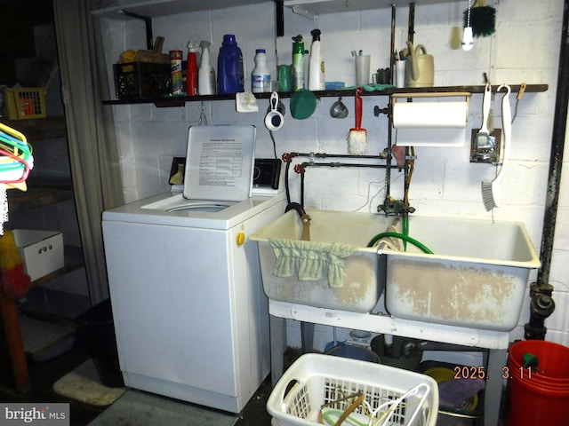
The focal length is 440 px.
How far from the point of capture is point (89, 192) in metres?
2.29

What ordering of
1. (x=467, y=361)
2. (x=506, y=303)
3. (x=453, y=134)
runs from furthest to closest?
(x=467, y=361), (x=453, y=134), (x=506, y=303)

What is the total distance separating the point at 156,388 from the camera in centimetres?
209

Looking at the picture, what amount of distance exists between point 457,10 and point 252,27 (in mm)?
953

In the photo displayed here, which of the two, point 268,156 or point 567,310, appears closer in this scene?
point 567,310

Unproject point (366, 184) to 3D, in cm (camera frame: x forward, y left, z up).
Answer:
(214, -40, 14)

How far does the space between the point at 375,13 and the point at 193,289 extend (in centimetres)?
143

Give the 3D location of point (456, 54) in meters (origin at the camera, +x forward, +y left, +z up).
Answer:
(1.86, -0.72, 0.67)

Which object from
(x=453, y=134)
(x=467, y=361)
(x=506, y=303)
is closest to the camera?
(x=506, y=303)

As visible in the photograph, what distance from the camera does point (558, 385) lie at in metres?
1.57

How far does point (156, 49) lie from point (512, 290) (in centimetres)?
202

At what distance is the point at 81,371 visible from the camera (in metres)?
2.34

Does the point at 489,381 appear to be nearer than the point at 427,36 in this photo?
Yes

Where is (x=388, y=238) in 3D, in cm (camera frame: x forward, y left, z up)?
(184, -43, -11)

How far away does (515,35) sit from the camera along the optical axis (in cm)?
176

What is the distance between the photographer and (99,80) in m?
2.31

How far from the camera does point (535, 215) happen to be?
1.88 meters

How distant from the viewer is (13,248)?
207 centimetres

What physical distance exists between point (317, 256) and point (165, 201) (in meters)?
0.95

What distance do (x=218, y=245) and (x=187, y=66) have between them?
1.03 meters

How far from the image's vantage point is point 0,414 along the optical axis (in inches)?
78.3

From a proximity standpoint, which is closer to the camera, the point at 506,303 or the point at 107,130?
the point at 506,303

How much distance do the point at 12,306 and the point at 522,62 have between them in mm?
2477
